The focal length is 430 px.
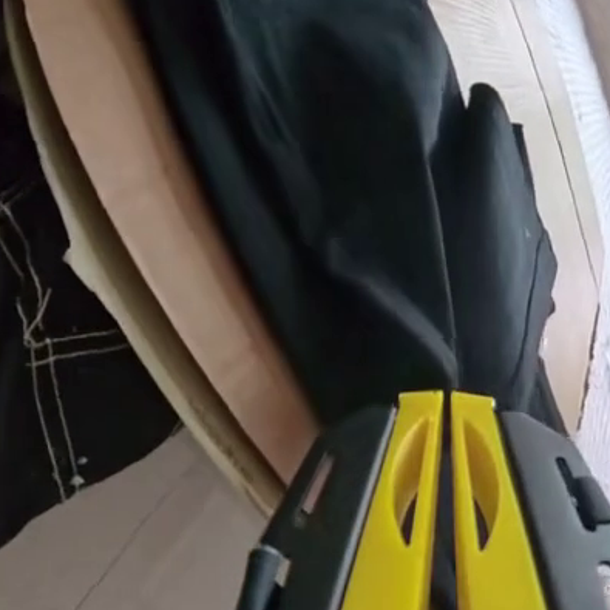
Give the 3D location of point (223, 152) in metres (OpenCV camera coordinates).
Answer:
(-0.046, -0.080, 0.230)

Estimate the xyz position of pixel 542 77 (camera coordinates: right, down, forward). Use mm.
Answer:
(474, -529, 807)

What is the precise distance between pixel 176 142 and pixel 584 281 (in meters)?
0.886

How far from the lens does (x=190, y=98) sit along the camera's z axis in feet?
0.716

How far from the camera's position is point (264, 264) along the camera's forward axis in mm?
238

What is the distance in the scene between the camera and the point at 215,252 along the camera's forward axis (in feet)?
0.752

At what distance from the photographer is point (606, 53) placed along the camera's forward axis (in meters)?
2.175

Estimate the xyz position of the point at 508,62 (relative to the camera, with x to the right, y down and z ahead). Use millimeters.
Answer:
(306, -427, 632)

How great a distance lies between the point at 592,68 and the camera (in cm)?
189.8

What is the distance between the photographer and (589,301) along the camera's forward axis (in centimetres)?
81.5

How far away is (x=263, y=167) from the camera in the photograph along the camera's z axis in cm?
24.6

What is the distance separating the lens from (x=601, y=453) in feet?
2.707

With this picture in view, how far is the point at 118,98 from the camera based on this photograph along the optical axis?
19.9 cm
